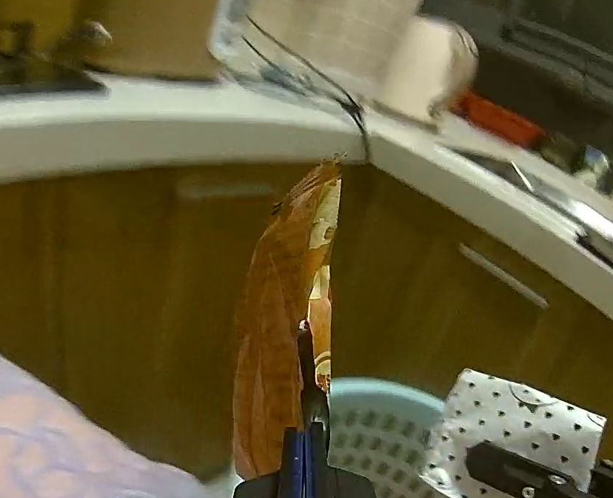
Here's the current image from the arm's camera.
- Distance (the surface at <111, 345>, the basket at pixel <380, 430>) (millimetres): 334
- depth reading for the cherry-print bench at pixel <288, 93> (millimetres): No cherry-print bench in view.
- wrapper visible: Yes.
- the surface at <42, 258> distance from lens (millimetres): 387
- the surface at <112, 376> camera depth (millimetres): 534
